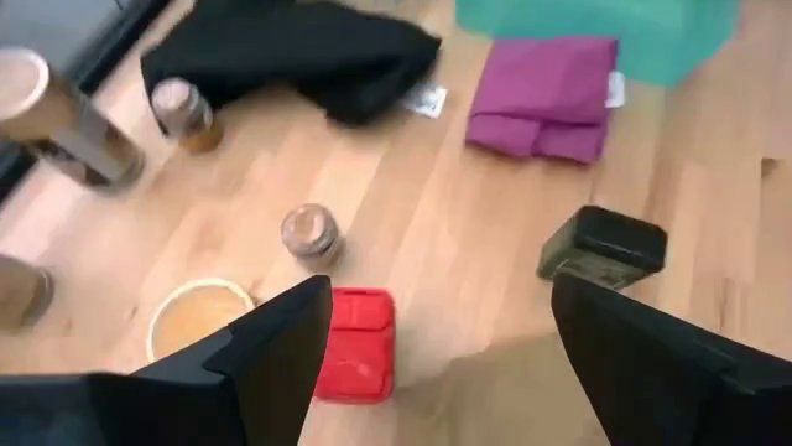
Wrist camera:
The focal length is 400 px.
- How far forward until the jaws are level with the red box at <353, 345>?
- ~0.099 metres.
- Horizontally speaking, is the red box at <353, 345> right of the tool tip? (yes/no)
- No.
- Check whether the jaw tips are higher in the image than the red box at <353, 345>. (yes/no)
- Yes.
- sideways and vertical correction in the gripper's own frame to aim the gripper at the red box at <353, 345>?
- 0.037 metres left, 0.089 metres down.
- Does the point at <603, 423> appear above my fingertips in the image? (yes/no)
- No.
